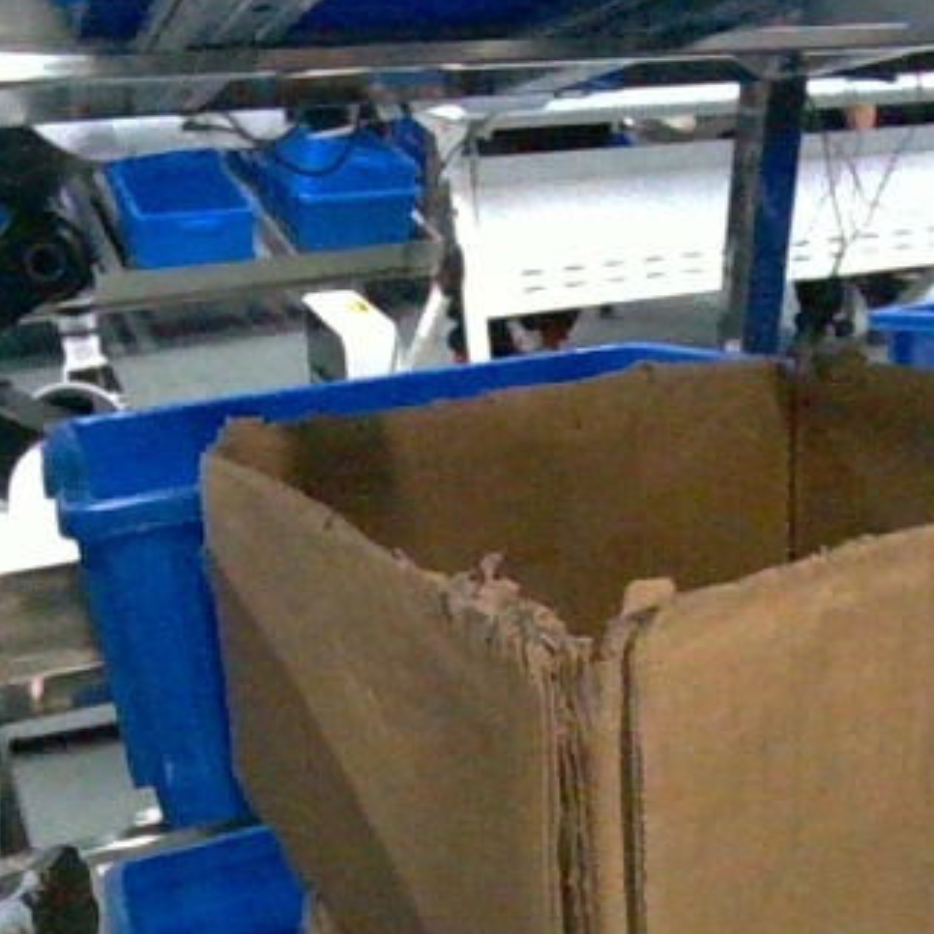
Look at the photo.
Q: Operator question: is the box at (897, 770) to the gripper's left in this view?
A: No.
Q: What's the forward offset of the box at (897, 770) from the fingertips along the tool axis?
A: 0.133 meters.
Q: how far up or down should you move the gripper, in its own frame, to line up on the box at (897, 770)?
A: 0.093 meters down.
